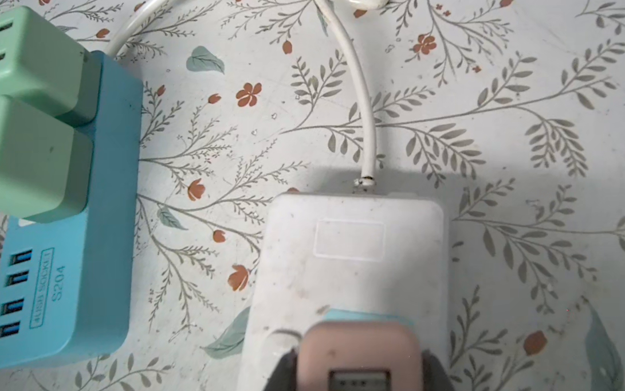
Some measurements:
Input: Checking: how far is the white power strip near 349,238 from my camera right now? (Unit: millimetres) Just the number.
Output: 157
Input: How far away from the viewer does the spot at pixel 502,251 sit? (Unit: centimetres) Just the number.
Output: 16.3
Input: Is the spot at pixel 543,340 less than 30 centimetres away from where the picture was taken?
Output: Yes
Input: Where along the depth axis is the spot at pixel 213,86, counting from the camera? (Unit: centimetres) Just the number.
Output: 24.8
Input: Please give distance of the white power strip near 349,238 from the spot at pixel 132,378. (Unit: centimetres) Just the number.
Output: 12.9
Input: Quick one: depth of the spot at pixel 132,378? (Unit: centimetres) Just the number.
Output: 20.7
